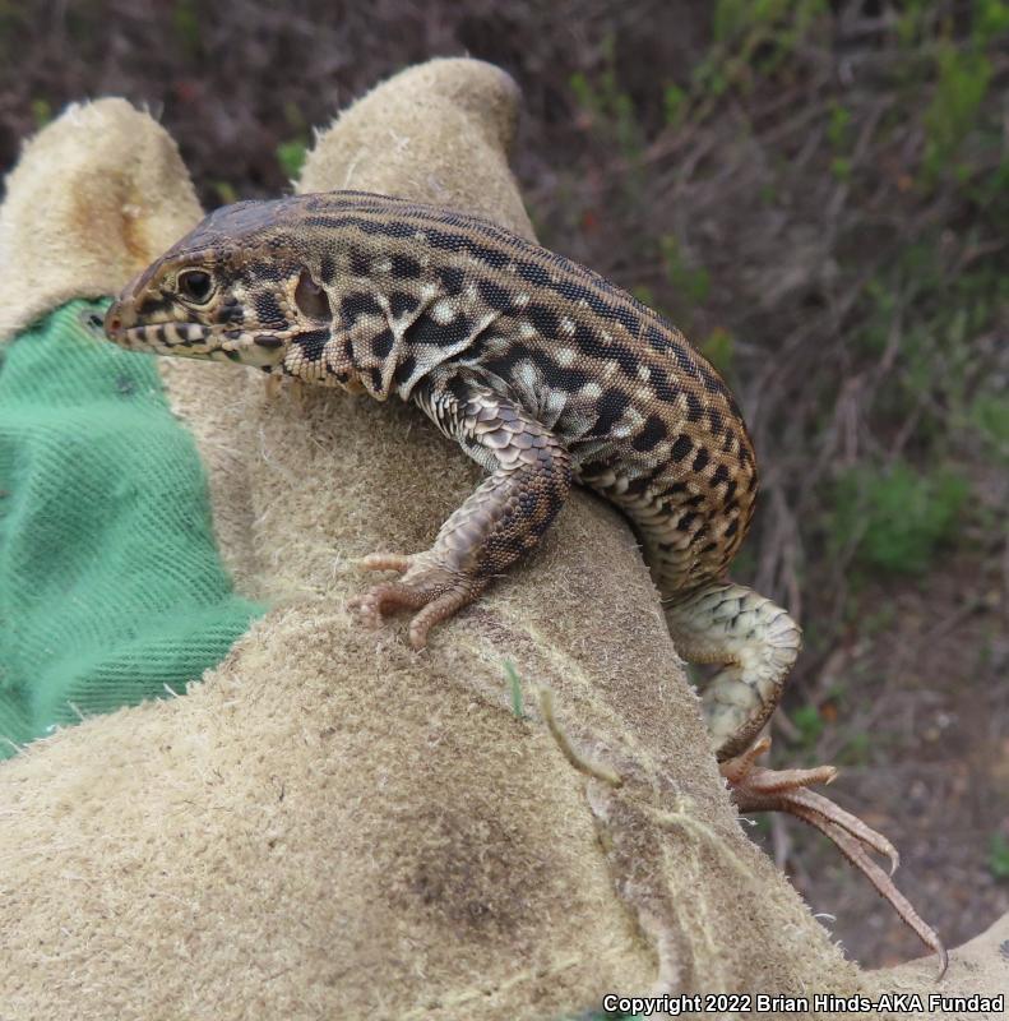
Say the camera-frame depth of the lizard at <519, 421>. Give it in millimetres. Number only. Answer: 178
